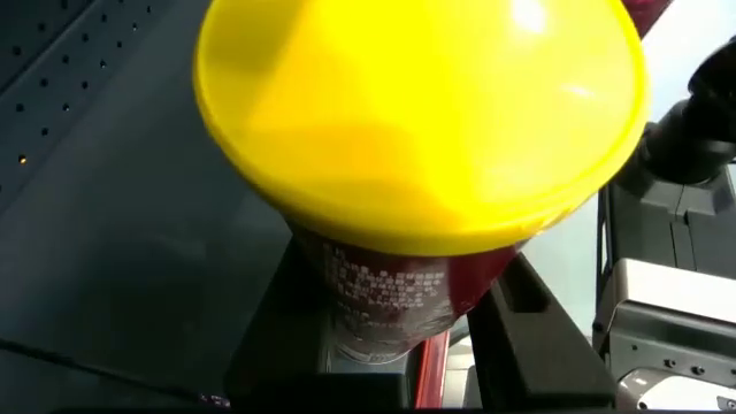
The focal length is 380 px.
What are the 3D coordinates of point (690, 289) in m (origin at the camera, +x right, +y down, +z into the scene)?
(0.334, 0.075, 0.395)

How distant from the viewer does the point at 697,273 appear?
1.329ft

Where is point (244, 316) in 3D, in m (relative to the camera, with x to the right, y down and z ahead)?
(-0.078, 0.063, 0.239)

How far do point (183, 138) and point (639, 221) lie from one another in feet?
1.581

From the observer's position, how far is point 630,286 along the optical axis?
397 millimetres

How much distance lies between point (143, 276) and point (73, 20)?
8.31 inches

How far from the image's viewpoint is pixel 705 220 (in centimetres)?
43.6

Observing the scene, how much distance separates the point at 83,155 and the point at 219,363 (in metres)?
0.192

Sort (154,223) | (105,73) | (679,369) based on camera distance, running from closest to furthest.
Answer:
(154,223), (105,73), (679,369)

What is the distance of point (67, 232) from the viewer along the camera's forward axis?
0.839 ft

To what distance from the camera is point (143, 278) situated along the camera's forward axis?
24.6cm

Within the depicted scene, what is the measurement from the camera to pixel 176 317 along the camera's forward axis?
0.776 feet

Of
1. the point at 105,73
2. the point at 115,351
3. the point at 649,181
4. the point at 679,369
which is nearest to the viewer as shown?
the point at 115,351

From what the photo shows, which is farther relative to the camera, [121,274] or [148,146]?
[148,146]

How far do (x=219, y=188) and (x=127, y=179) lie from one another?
0.221 ft

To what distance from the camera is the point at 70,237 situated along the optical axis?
0.836 feet

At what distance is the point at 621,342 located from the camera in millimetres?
396

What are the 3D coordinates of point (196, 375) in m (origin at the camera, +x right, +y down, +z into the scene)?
(-0.101, 0.093, 0.223)

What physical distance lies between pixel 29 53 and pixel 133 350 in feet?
0.714

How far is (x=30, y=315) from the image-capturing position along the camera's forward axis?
9.13 inches

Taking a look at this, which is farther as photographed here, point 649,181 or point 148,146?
point 649,181

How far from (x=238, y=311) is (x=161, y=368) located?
5.2 centimetres

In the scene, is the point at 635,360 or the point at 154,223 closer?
the point at 154,223
